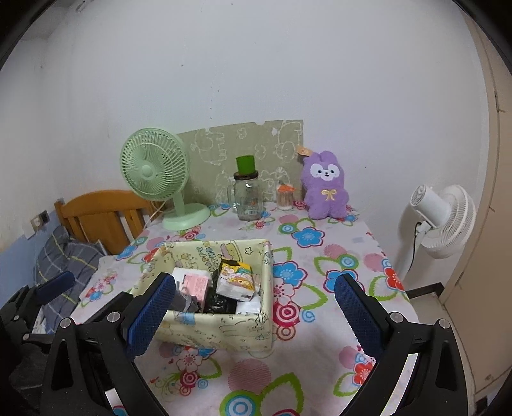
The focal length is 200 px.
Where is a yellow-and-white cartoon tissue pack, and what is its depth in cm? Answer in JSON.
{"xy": [237, 282], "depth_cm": 26.7}
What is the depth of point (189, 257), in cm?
34.1
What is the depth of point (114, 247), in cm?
88.6
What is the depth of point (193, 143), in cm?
64.2
